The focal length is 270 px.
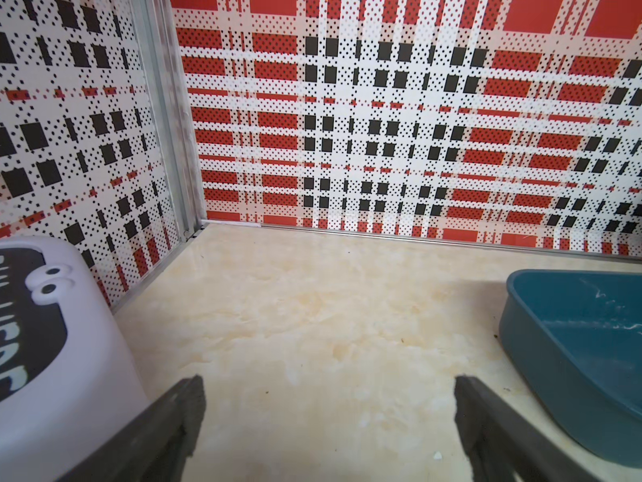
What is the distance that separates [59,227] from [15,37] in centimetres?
16.6

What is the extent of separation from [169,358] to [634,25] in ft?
2.32

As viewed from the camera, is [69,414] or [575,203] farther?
[575,203]

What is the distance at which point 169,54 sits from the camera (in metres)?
0.41

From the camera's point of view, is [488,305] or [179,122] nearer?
[488,305]

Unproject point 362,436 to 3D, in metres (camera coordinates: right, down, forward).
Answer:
(0.033, 0.144, 0.214)

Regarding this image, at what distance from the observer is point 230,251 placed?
0.42 meters

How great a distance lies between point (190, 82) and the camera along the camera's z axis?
17.53 inches

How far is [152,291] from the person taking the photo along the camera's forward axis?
34.2cm

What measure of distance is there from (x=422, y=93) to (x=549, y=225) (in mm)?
354

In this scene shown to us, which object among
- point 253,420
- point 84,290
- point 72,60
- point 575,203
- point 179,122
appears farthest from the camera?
point 575,203

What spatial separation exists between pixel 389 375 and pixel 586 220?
1.742ft

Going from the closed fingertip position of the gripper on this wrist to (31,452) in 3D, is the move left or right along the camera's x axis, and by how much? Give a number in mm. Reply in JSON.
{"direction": "left", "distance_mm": 122}

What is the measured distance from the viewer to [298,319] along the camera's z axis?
1.030 feet

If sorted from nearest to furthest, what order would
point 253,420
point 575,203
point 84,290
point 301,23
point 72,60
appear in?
1. point 84,290
2. point 253,420
3. point 72,60
4. point 301,23
5. point 575,203

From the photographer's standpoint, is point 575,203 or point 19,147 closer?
point 19,147

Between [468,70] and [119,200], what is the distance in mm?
542

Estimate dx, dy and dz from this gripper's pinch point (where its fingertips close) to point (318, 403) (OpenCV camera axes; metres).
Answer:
(-0.004, 0.082, 0.139)

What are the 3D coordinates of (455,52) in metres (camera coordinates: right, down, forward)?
(0.202, -0.264, 0.398)

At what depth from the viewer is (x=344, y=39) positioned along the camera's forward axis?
0.40m

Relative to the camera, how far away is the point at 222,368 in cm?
25.8

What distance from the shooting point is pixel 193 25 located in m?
0.41

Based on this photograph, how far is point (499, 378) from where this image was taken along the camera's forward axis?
0.26 meters

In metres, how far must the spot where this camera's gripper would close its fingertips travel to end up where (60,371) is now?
0.13

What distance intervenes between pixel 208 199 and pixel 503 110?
547 millimetres

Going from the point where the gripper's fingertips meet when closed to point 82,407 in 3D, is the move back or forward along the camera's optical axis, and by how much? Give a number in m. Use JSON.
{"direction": "forward", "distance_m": 0.034}

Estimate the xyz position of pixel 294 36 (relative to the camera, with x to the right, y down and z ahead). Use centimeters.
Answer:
(-4.0, -28.7, 40.4)
